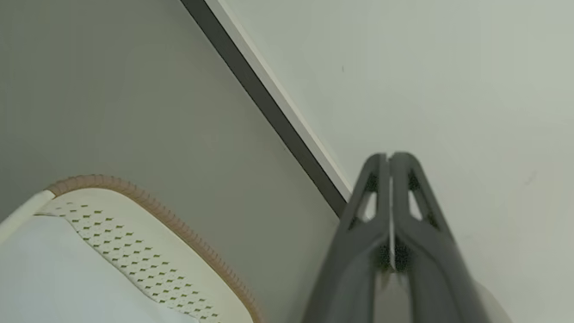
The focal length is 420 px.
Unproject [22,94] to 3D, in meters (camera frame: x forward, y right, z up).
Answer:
(0.530, -0.290, 0.077)

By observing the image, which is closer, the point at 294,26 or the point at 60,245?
the point at 60,245

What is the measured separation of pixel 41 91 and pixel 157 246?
0.784ft

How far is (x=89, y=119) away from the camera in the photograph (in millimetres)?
587

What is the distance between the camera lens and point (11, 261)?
1.392 ft

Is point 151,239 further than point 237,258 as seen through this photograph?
No

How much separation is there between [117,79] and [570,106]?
2.340ft

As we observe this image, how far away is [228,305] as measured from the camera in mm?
510

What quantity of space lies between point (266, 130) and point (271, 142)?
0.026m

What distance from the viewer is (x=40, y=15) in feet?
1.860

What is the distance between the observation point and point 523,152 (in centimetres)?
72.2

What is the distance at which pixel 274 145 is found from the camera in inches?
34.34

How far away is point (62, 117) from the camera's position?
1.834 ft

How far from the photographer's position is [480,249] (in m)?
0.915

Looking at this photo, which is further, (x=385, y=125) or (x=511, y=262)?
(x=511, y=262)

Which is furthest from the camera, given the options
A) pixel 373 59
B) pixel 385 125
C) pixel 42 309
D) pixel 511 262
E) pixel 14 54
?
pixel 511 262

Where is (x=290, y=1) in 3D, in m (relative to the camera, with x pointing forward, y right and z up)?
(0.695, 0.006, 0.266)

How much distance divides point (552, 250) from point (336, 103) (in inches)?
23.09

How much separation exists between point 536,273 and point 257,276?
65.4 centimetres

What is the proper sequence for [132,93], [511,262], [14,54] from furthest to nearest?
[511,262] > [132,93] > [14,54]

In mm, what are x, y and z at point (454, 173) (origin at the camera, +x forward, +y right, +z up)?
(806, 337, -26)

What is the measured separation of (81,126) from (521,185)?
2.445ft

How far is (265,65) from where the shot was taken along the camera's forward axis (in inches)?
31.08
